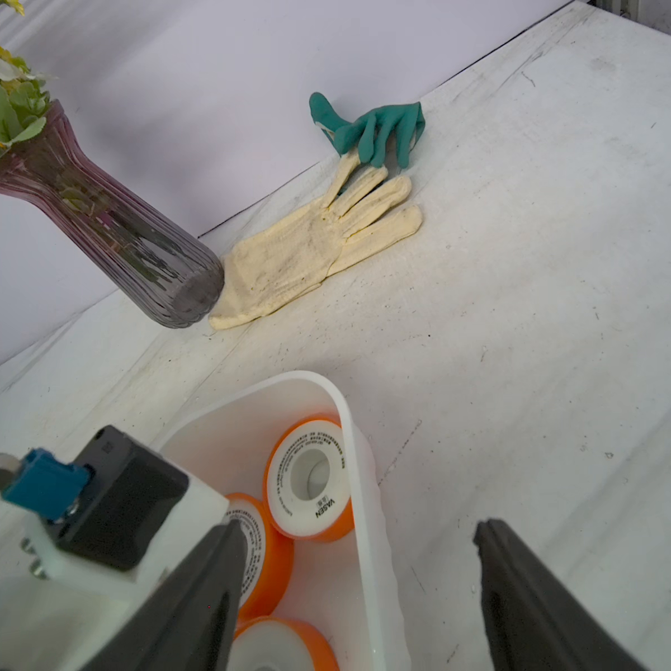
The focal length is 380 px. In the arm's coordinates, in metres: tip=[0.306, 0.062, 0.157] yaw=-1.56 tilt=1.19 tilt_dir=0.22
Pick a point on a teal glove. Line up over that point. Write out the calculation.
Teal glove: at (369, 131)
Spot straight below the gripper: (481, 602)
Offset right in the picture ≈ -0.024 m
Offset up in the picture ≈ 0.368 m
Picture right, in the arm's axes = (cos(yaw), sin(yaw)) = (cos(-1.56), sin(-1.56)) = (0.011, -1.000)
Picture up, in the arm's axes = (-sin(yaw), cos(yaw)) = (1.000, 0.011)
Move = offset right * picture right + offset up * picture up = -0.024 * (0.011, -1.000) + 0.368 * (1.000, 0.011) = (0.368, 0.028) m
Goal = tip + move = (0.306, 0.062) + (0.368, 0.028) = (0.674, 0.090) m
Distance to move = sqrt(0.368^2 + 0.028^2) = 0.369 m
Lined up to begin with (within 0.02 m)? 0.369 >= 0.02, so no
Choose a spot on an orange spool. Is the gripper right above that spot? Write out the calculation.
Orange spool: at (306, 476)
Spot straight below the gripper: (481, 602)
Offset right in the picture ≈ -0.099 m
Offset up in the picture ≈ 0.068 m
Picture right, in the arm's axes = (cos(yaw), sin(yaw)) = (cos(-1.56), sin(-1.56)) = (0.011, -1.000)
Picture up, in the arm's axes = (-sin(yaw), cos(yaw)) = (1.000, 0.011)
Move = offset right * picture right + offset up * picture up = -0.099 * (0.011, -1.000) + 0.068 * (1.000, 0.011) = (0.067, 0.100) m
Goal = tip + move = (0.306, 0.062) + (0.067, 0.100) = (0.373, 0.162) m
Distance to move = sqrt(0.067^2 + 0.100^2) = 0.120 m
Lined up (within 0.02 m)? 0.120 >= 0.02, so no
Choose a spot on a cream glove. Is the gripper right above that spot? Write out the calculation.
Cream glove: at (279, 264)
Spot straight below the gripper: (481, 602)
Offset right in the picture ≈ -0.160 m
Offset up in the picture ≈ 0.299 m
Picture right, in the arm's axes = (cos(yaw), sin(yaw)) = (cos(-1.56), sin(-1.56)) = (0.011, -1.000)
Picture up, in the arm's axes = (-sin(yaw), cos(yaw)) = (1.000, 0.011)
Move = offset right * picture right + offset up * picture up = -0.160 * (0.011, -1.000) + 0.299 * (1.000, 0.011) = (0.297, 0.163) m
Goal = tip + move = (0.306, 0.062) + (0.297, 0.163) = (0.603, 0.225) m
Distance to move = sqrt(0.297^2 + 0.163^2) = 0.339 m
Lined up (within 0.02 m)? 0.339 >= 0.02, so no
